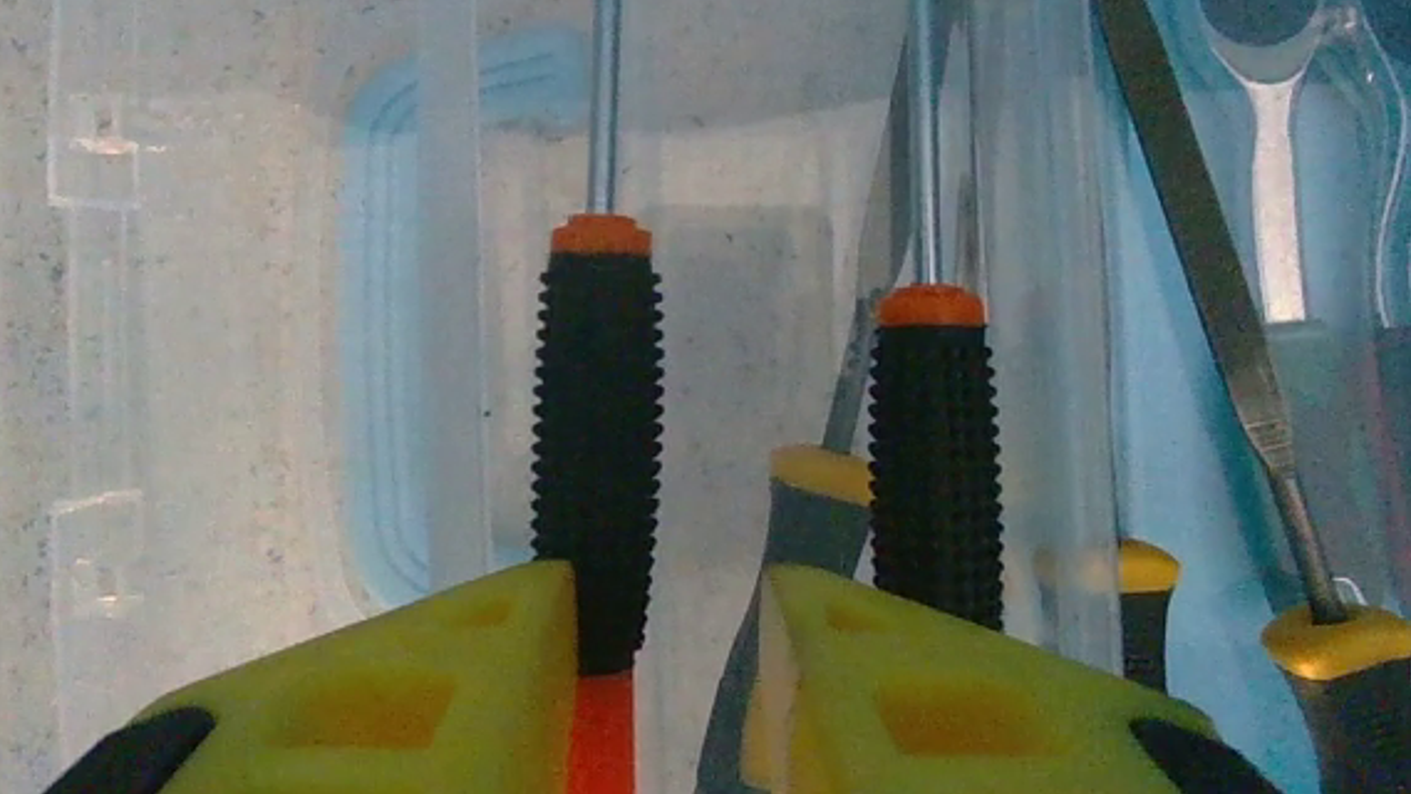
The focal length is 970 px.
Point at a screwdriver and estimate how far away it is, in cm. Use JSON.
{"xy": [598, 356], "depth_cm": 9.5}
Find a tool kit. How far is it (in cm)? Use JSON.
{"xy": [747, 214], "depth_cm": 21.6}
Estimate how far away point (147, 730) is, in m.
0.061
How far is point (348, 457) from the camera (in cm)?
21.7
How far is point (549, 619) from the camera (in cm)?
7.7
